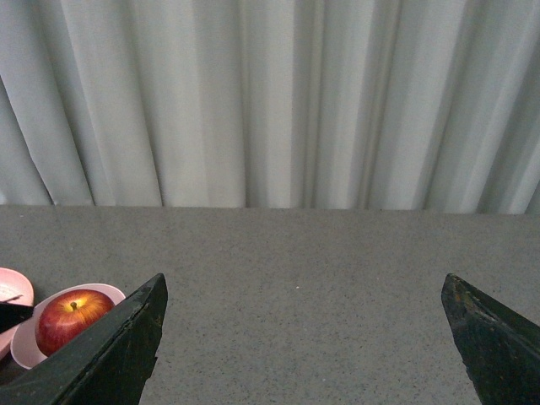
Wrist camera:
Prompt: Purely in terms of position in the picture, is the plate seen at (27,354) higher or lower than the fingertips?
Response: The plate seen at (27,354) is lower in the picture.

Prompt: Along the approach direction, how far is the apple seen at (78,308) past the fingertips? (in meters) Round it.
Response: Approx. 0.17 meters.

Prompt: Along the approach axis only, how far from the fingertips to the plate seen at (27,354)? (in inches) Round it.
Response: 7 inches along the approach axis.

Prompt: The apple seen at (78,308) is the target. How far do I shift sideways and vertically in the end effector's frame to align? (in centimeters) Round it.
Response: Move the gripper 21 centimeters to the left and 20 centimeters down.

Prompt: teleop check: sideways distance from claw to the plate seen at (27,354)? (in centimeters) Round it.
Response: That's 28 centimeters to the left.

